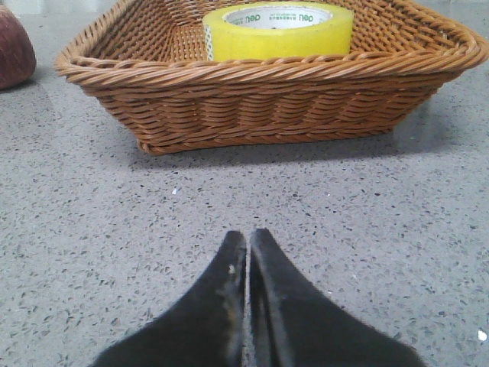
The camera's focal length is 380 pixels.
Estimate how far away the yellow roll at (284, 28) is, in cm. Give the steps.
Real size ≈ 10.2 cm
Edges: (204, 33), (351, 25)
Apparent size = √((351 − 204)² + (33 − 25)²) = 147 px
Depth = focal length × real size / apparent size = 380 × 10.2 / 147 = 26.4 cm
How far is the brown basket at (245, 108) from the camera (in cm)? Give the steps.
Real size ≈ 20.6 cm
Edges: (66, 77), (456, 77)
Apparent size = 456 − 66 = 390 px
Depth = focal length × real size / apparent size = 380 × 20.6 / 390 = 20.1 cm
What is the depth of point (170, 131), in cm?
23.0
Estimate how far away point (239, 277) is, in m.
0.083
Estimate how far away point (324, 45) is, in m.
0.247
